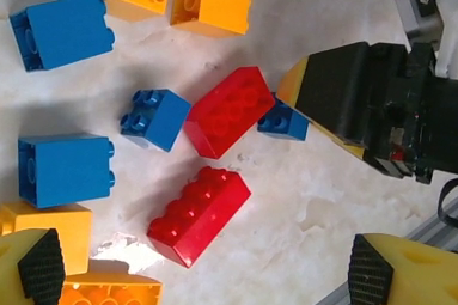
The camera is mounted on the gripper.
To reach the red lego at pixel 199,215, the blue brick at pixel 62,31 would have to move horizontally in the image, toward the right.
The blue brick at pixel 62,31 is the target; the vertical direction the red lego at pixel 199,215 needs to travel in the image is up.
